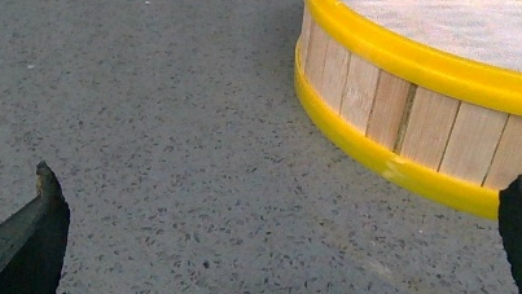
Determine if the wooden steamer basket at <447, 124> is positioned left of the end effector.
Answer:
nope
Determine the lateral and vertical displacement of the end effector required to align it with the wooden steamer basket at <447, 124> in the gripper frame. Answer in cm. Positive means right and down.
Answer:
7.8, 4.4
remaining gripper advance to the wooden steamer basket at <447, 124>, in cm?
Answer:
9.6
